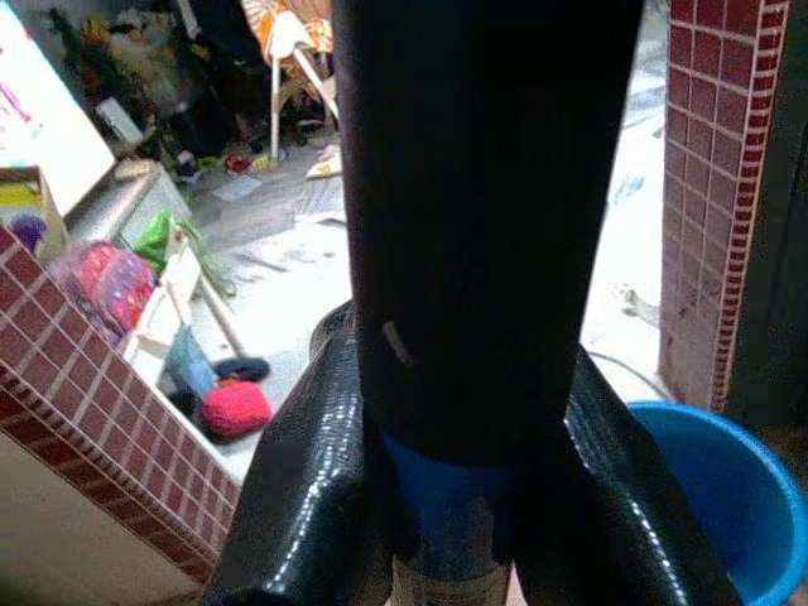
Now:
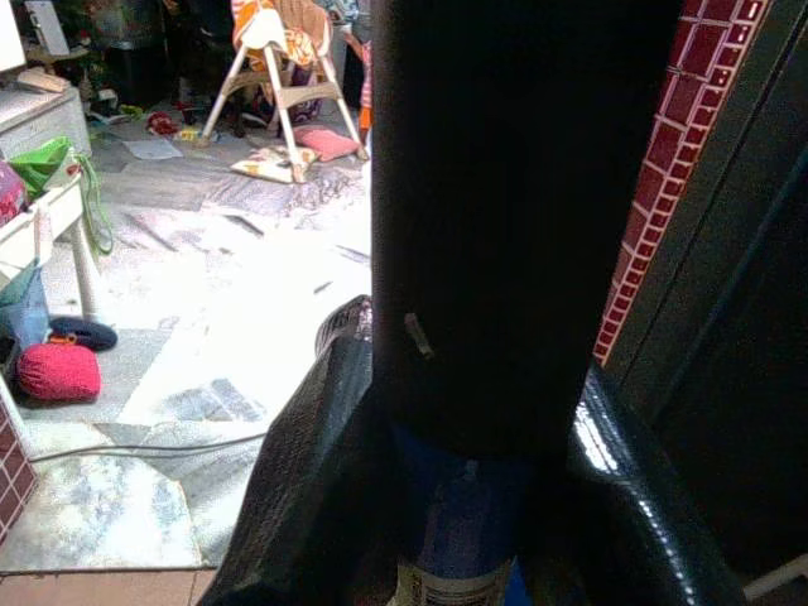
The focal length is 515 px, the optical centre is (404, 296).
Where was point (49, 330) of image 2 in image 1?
[215, 376]
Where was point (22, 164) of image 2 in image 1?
[142, 248]
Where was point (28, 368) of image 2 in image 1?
[211, 412]
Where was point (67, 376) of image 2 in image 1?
[243, 410]
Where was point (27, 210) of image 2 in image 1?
[159, 284]
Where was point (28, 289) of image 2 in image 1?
[187, 348]
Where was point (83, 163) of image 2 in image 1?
[185, 226]
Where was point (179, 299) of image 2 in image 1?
[307, 313]
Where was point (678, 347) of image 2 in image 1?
out of view
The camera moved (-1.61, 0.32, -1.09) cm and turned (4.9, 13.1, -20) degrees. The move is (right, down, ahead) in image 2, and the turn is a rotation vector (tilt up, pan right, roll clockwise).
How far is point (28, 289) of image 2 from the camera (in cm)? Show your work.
In image 1: (187, 348)
Lens distortion: small
With the camera's turn undone = (187, 348) rotated by (-4.9, -13.1, 20) degrees = (17, 291)
Disparity in x = 17 - 28 = -11 px
Pixels from centre = 17 - 404 = -387 px
Depth = (focal length · move right - pixels from centre · move ahead) / disparity = (515 · (-1.61) - (-387) · (-1.09)) / (-11) = (-829.15 - 421.83) / (-11) = -1250.98 / (-11) = 113.7 cm
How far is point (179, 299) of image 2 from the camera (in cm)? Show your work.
In image 1: (307, 313)
Lens distortion: small
With the camera's turn undone = (307, 313) rotated by (-4.9, -13.1, 20) degrees = (171, 301)
Disparity in x = 171 - 179 = -8 px, too small to triangulate
Depth ≈ 143.9 cm
